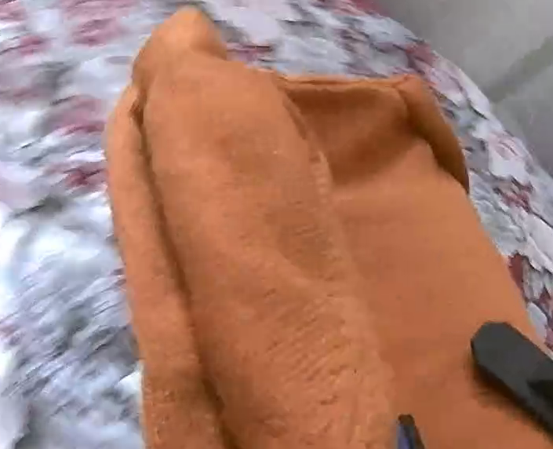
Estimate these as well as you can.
* **depth to the orange fleece garment near 295,300:** 10 centimeters
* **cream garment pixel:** No cream garment in this image
